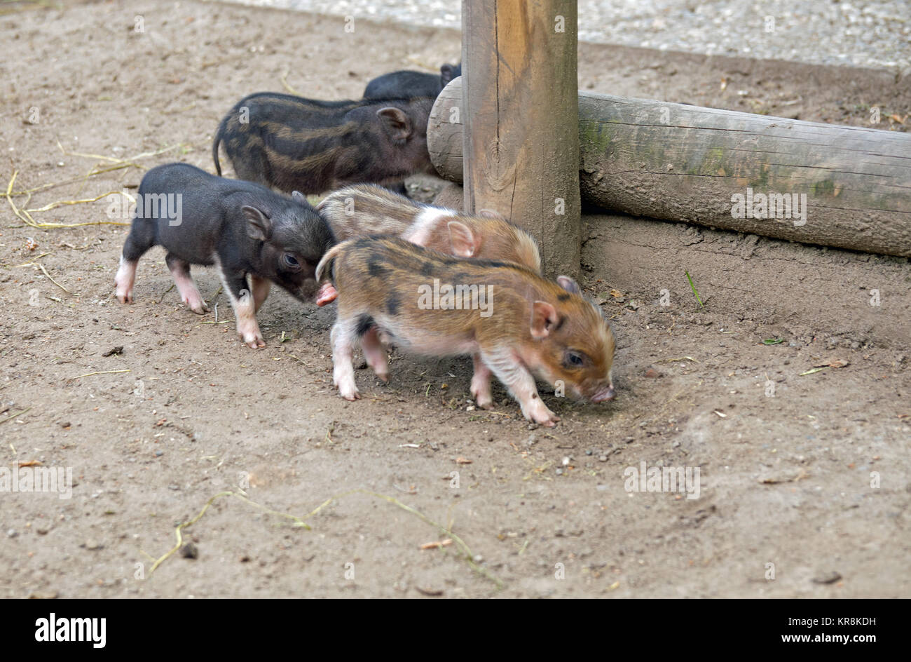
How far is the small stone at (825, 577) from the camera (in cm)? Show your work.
Edges: (812, 581), (842, 576)
True span ≈ 11.1 cm
Span in pixels = sqrt((842 - 812)^2 + (581 - 576)^2) = 30 px
Focal length ≈ 930 px
Distance = focal length * true span / span in pixels = 930 * 11.1 / 30 = 344.1 cm
